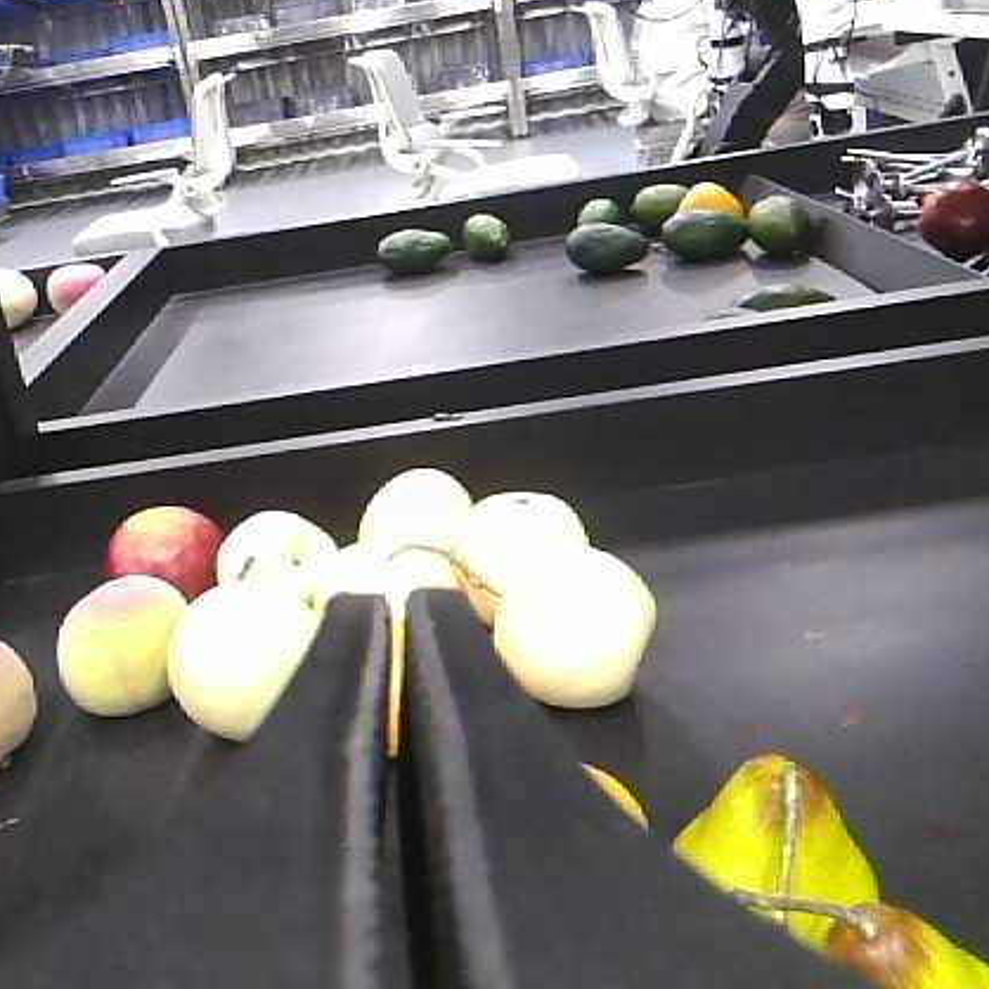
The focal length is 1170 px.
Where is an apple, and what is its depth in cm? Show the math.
Pixel: (57, 285)
Opposite edges: (47, 302), (91, 262)
Apparent size = √((91 − 47)² + (302 − 262)²) = 59 px
Real size ≈ 8.2 cm
Depth = focal length × real size / apparent size = 1170 × 8.2 / 59 = 162.6 cm
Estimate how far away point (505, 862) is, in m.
0.071
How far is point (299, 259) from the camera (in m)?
1.634
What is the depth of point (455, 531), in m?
0.693
